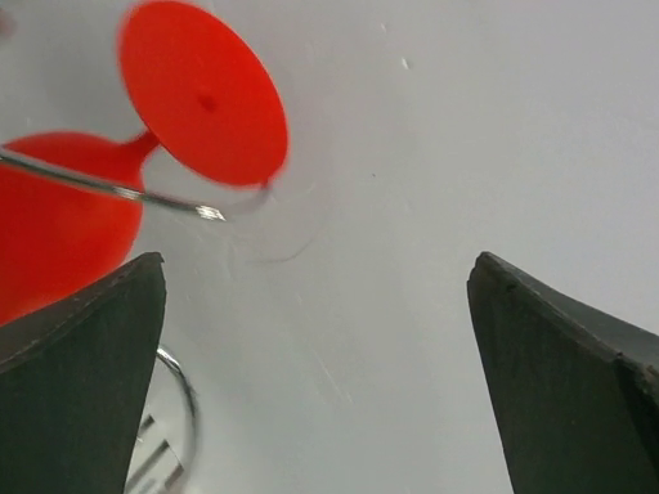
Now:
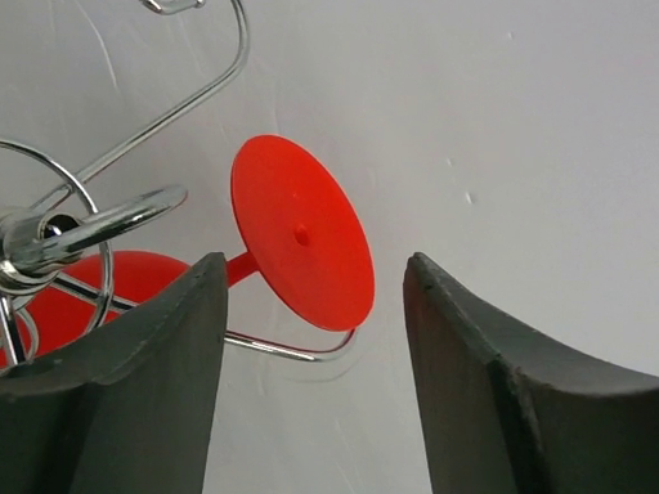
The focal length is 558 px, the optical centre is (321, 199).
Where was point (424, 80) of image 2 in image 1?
out of view
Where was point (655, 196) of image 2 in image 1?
[586, 45]
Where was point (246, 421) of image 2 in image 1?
[218, 305]
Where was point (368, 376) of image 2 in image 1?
[323, 253]
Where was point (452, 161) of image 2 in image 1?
[385, 26]
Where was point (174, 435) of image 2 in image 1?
on the gripper
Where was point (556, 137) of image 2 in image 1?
out of view
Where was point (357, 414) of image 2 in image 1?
[316, 291]
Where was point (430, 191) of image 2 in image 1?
[366, 60]
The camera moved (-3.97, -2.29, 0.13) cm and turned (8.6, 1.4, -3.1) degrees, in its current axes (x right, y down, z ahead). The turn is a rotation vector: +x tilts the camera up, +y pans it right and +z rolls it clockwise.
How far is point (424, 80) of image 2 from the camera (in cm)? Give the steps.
In image 1: out of view, so can't triangulate
Estimated depth ~ 29.0 cm
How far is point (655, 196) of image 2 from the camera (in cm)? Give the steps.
In image 1: (586, 45)
Lens distortion: small
Without the rotation = (586, 45) rotated by (-8.6, -1.4, 3.1) degrees = (568, 147)
Disparity in x = 568 - 655 = -87 px
Pixels from centre = 568 - 321 = 247 px
Depth = (focal length * move right - pixels from centre * move ahead) / disparity = (558 * (-3.97) - 247 * 0.13) / (-87) = (-2215.26 - 32.11) / (-87) = -2247.37 / (-87) = 25.8 cm
